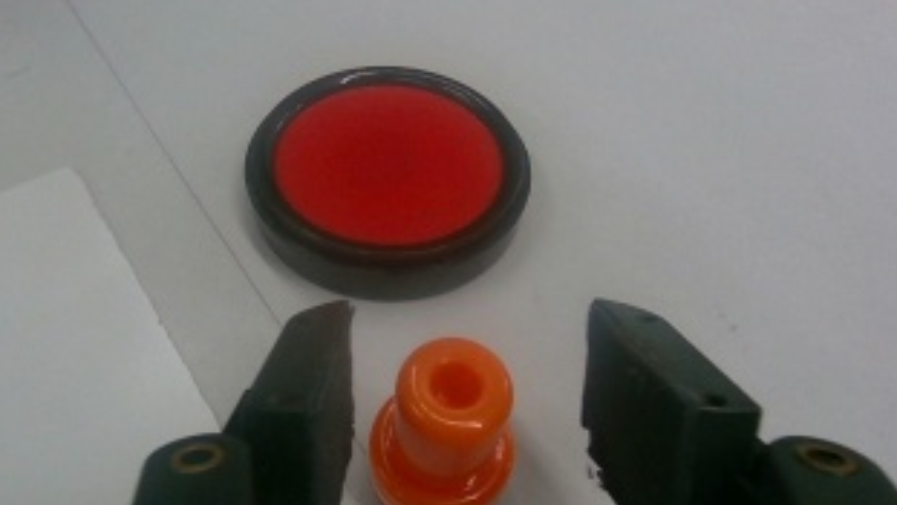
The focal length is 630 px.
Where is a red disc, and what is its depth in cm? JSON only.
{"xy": [387, 165], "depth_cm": 15.2}
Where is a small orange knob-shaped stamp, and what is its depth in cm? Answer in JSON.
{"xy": [442, 454], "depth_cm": 9.5}
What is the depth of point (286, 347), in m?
0.085
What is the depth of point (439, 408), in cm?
9.2
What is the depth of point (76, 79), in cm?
18.2
